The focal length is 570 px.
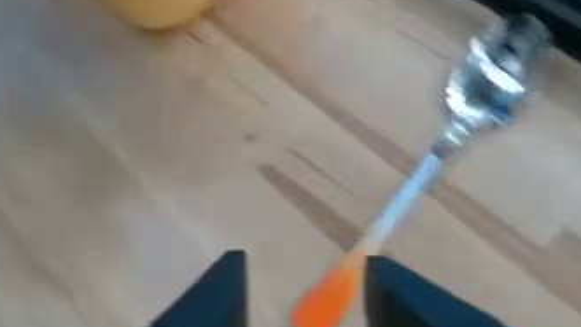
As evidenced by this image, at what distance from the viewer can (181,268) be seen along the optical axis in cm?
25.9

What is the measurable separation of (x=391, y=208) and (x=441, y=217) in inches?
0.87

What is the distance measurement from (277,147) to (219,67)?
60 mm

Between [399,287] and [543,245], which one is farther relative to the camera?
[543,245]

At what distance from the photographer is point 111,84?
1.018ft

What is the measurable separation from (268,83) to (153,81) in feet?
0.212

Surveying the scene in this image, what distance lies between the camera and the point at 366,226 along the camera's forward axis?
0.254 metres

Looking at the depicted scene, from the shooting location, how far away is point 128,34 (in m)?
0.323

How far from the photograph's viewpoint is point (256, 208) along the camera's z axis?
266mm

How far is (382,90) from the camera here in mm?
282

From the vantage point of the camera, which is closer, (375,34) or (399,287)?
(399,287)

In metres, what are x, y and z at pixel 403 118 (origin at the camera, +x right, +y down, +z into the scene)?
(0.053, -0.021, 0.274)

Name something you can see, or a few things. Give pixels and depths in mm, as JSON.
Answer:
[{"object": "red-orange handle", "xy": [329, 298], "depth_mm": 241}]

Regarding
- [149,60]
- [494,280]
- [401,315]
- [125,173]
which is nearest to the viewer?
[401,315]

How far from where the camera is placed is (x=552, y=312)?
0.227m

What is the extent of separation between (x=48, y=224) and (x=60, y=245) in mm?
15

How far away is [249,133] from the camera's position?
0.930 feet

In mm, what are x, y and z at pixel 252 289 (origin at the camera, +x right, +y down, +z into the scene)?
(-17, 56, 250)
